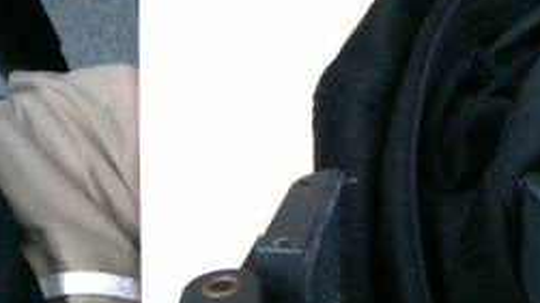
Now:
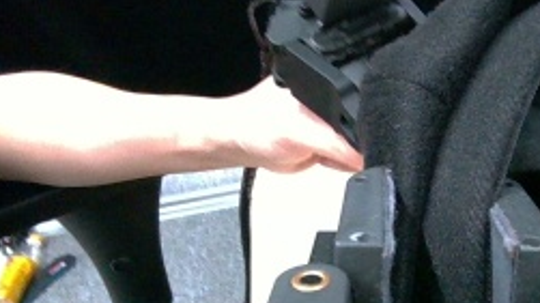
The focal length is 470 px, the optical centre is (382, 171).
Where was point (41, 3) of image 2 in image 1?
out of view
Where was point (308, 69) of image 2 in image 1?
out of view
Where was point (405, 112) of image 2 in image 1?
moved
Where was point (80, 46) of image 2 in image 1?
out of view
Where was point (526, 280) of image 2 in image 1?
on the gripper
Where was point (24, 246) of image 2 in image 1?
out of view
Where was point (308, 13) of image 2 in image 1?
out of view
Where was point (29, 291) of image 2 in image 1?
out of view
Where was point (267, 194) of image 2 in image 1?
out of view
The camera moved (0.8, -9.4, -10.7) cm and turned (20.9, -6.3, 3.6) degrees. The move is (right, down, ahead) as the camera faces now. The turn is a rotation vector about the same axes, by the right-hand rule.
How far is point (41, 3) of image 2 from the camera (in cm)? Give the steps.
Same point in image 1: out of view, so can't triangulate
Estimated depth ≈ 51.2 cm
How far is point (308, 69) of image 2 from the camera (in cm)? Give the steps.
Same point in image 1: out of view, so can't triangulate
Estimated depth ≈ 20.3 cm
